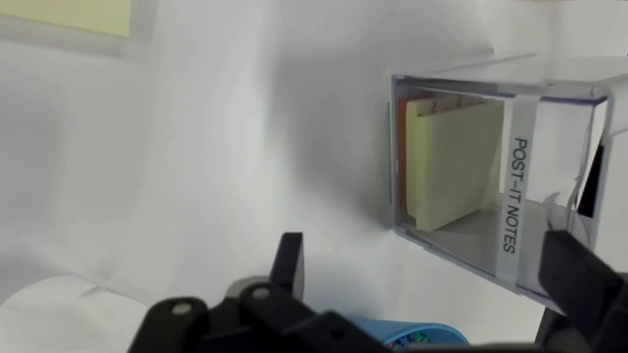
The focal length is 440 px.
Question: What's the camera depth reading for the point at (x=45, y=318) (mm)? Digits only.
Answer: 201

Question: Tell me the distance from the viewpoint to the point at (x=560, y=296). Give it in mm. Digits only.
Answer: 142

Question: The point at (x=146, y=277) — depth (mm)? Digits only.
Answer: 228

